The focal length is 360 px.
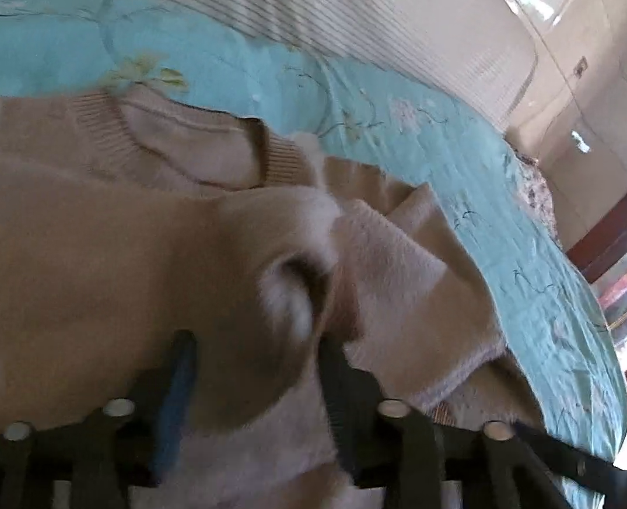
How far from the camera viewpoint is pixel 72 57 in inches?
8.21

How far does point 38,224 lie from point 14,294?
0.121 feet

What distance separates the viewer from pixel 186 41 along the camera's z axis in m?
0.30

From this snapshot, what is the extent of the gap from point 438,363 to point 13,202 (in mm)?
254

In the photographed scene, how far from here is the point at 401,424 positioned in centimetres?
7.5

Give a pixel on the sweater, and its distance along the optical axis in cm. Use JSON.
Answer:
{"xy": [1, 234], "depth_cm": 11.3}

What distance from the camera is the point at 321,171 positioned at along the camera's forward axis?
0.29m

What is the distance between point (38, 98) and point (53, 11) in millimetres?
149

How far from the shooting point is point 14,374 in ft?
0.30

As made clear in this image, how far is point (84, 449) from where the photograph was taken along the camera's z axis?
0.06 m

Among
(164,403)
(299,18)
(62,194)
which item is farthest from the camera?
(299,18)

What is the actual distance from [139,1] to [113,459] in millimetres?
406

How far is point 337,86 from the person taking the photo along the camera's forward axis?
1.359ft

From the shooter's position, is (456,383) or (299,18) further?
(299,18)

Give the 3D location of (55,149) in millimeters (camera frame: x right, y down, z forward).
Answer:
(-139, -58, 155)

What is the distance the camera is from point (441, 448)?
2.71 inches

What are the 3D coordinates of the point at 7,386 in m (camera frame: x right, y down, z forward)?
(-0.105, 0.048, 0.087)

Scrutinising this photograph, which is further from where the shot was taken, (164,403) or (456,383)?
(456,383)
